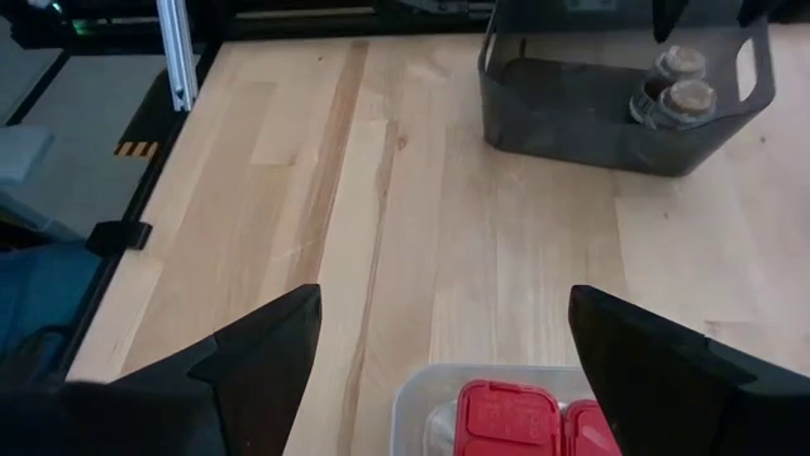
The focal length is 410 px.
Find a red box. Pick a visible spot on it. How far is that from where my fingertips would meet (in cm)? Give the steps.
Where the fingertips would meet: at (445, 298), depth: about 10.9 cm
Red box: at (508, 419), depth: about 18.9 cm
Ahead = object depth - fingertip depth = 18.9 - 10.9 = 8.0 cm
Right of the fingertips: about 3.7 cm
Down from the fingertips: about 7.0 cm
Distance = sqrt(ahead^2 + right^2 + down^2) = sqrt(8.0^2 + 3.7^2 + 7.0^2) = 11.3 cm
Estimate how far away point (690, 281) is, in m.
0.294
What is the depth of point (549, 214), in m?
0.333
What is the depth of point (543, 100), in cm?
38.7
